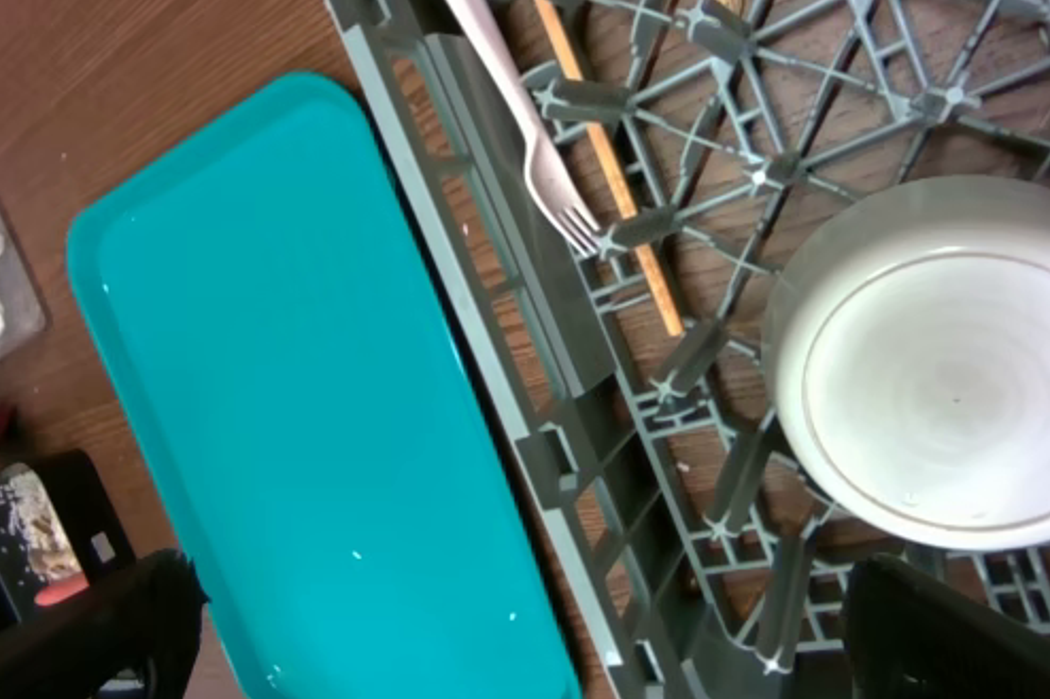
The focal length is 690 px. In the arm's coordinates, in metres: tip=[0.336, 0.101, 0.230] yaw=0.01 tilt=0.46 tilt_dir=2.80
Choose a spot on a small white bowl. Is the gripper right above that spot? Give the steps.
Small white bowl: at (974, 368)
Where the gripper would land: (754, 286)
Gap right in the image ≈ 0.070 m
Gap up in the image ≈ 0.000 m
Image right, in the arm's axes = (cos(yaw), sin(yaw)) = (cos(0.01), sin(0.01)) = (1.000, 0.010)
Image up, in the arm's axes = (-sin(yaw), cos(yaw)) = (-0.010, 1.000)
Move = gap right × image right + gap up × image up = 0.070 × (1.000, 0.010) + 0.000 × (-0.010, 1.000) = (0.070, 0.001) m
Goal = tip + move = (0.336, 0.101) + (0.070, 0.001) = (0.406, 0.102) m
Distance to move = √(0.070² + 0.001²) = 0.070 m
Lined up (within 0.02 m)? 0.070 ≥ 0.02, so no
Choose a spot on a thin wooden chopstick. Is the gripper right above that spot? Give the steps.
Thin wooden chopstick: at (549, 11)
Where the gripper would land: (754, 286)
Gap right in the image ≈ -0.086 m
Gap up in the image ≈ 0.111 m
Image right, in the arm's axes = (cos(yaw), sin(yaw)) = (cos(0.01), sin(0.01)) = (1.000, 0.010)
Image up, in the arm's axes = (-sin(yaw), cos(yaw)) = (-0.010, 1.000)
Move = gap right × image right + gap up × image up = -0.086 × (1.000, 0.010) + 0.111 × (-0.010, 1.000) = (-0.087, 0.110) m
Goal = tip + move = (0.336, 0.101) + (-0.087, 0.110) = (0.249, 0.211) m
Distance to move = √((-0.087)² + 0.110²) = 0.140 m
Lined up (within 0.02 m)? 0.140 ≥ 0.02, so no
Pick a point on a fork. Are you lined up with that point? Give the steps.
Fork: at (553, 190)
Where the gripper would land: (754, 286)
Gap right in the image ≈ -0.086 m
Gap up in the image ≈ 0.040 m
Image right, in the arm's axes = (cos(yaw), sin(yaw)) = (cos(0.01), sin(0.01)) = (1.000, 0.010)
Image up, in the arm's axes = (-sin(yaw), cos(yaw)) = (-0.010, 1.000)
Move = gap right × image right + gap up × image up = -0.086 × (1.000, 0.010) + 0.040 × (-0.010, 1.000) = (-0.086, 0.039) m
Goal = tip + move = (0.336, 0.101) + (-0.086, 0.039) = (0.250, 0.140) m
Distance to move = √((-0.086)² + 0.039²) = 0.094 m
Lined up (within 0.02 m)? 0.094 ≥ 0.02, so no
